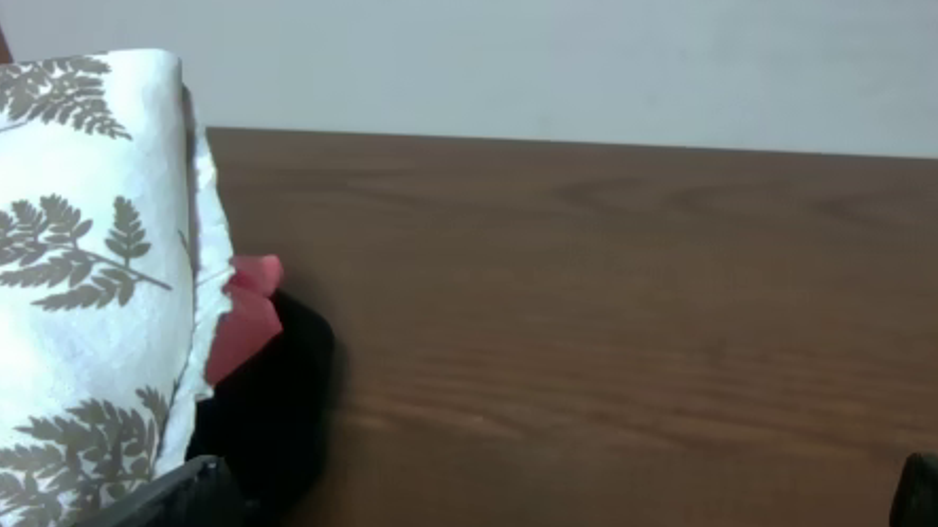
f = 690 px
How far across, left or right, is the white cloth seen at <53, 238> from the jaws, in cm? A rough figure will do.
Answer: Left: 14 cm
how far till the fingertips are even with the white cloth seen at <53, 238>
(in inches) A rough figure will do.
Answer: 4 in
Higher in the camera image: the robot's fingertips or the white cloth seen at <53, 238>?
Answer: The white cloth seen at <53, 238>
